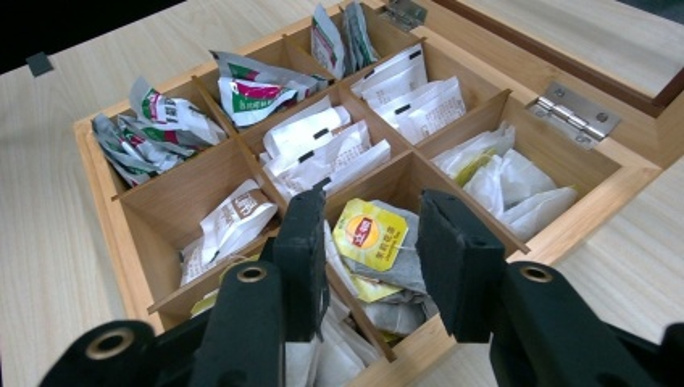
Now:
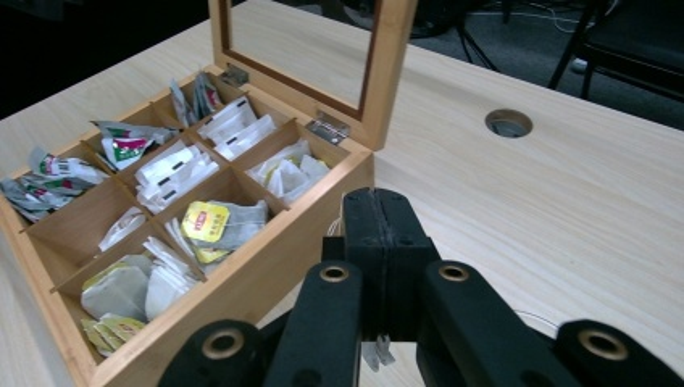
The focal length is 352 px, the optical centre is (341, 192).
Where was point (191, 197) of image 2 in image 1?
[351, 192]
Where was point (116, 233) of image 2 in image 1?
[236, 223]
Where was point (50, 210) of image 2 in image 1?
[152, 173]
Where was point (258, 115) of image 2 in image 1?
[431, 75]
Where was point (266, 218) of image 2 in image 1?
hidden
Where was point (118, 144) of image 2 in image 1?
[239, 88]
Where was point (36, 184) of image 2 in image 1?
[134, 128]
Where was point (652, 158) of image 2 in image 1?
out of view
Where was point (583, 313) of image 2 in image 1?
out of view
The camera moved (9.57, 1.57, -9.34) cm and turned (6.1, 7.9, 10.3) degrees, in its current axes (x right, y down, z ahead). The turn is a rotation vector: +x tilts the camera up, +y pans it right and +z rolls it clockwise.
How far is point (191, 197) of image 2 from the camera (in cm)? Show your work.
Match in image 1: (351, 192)
Lens distortion: small
Without the rotation = (351, 192) rotated by (-6.1, -7.9, -10.3) degrees = (306, 232)
Shift in x = 306 − 191 = 115 px
Pixels from centre = 306 − 341 = -35 px
Depth = (focal length × move right − pixels from centre × move ahead) ÷ shift = (352 × 9.57 − (-35) × (-9.34)) ÷ 115 = (3368.64 − 326.9) ÷ 115 = 3041.74 ÷ 115 = 26.4 cm
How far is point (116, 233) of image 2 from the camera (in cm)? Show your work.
Match in image 1: (236, 223)
Lens distortion: small
Without the rotation = (236, 223) rotated by (-6.1, -7.9, -10.3) degrees = (190, 288)
Shift in x = 190 − 116 = 74 px
Pixels from centre = 190 − 341 = -151 px
Depth = (focal length × move right − pixels from centre × move ahead) ÷ shift = (352 × 9.57 − (-151) × (-9.34)) ÷ 74 = (3368.64 − 1410.34) ÷ 74 = 1958.3 ÷ 74 = 26.5 cm
